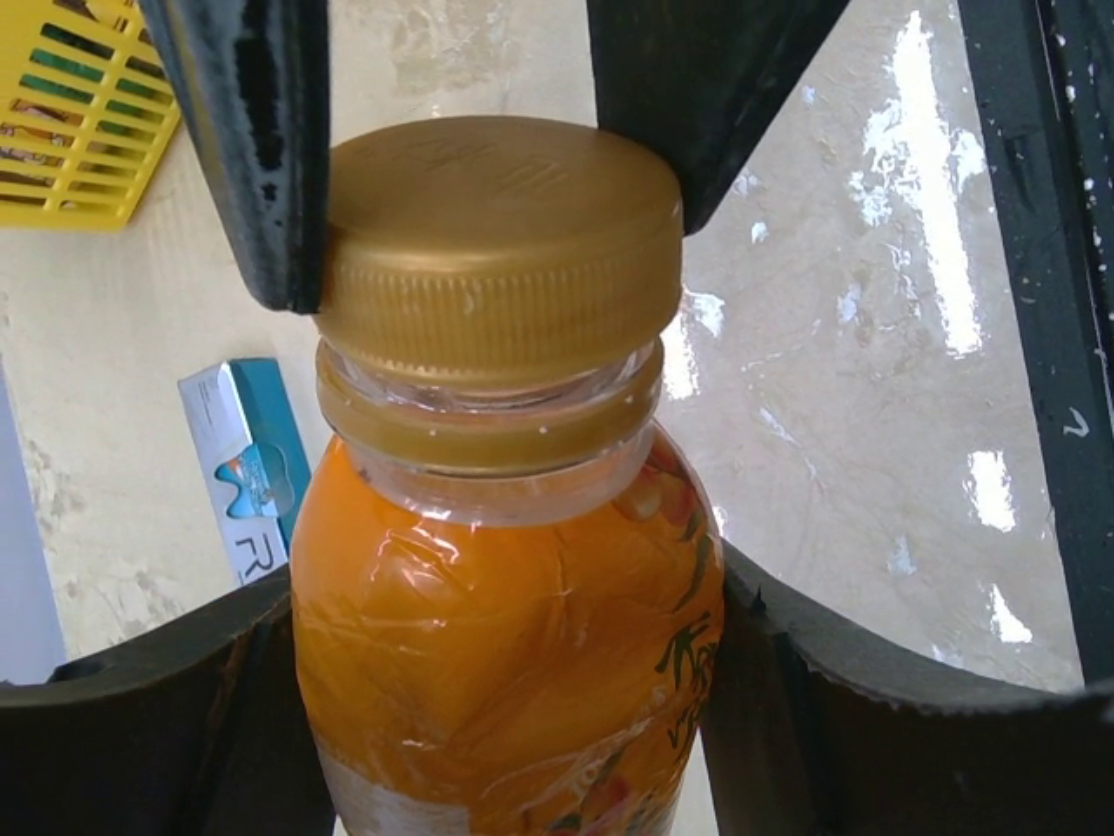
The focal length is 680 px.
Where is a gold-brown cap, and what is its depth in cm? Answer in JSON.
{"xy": [505, 248], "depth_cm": 5.6}
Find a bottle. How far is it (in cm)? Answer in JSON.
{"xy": [509, 558], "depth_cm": 7.2}
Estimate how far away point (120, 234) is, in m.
0.49
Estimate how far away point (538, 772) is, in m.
0.08
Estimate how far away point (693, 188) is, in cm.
7.2
